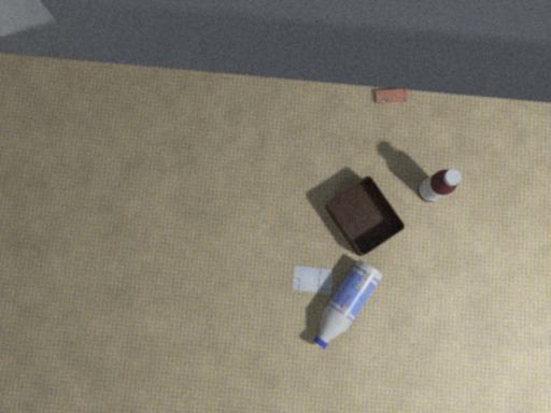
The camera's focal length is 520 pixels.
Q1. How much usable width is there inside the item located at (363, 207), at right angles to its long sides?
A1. 110 mm.

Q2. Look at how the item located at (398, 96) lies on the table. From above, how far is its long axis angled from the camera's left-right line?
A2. 3 degrees.

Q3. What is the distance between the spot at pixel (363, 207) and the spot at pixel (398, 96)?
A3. 271 mm.

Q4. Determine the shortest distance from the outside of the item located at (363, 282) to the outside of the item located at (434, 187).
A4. 198 mm.

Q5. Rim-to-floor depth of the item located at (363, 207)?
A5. 54 mm.

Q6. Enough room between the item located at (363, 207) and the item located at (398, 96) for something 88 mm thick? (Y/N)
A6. Y.

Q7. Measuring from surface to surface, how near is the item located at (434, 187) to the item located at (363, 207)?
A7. 79 mm.

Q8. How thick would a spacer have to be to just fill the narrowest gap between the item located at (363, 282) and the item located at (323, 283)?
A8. 16 mm.

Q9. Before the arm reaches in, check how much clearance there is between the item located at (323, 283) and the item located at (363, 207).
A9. 63 mm.

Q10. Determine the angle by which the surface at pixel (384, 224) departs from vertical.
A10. 90 degrees.

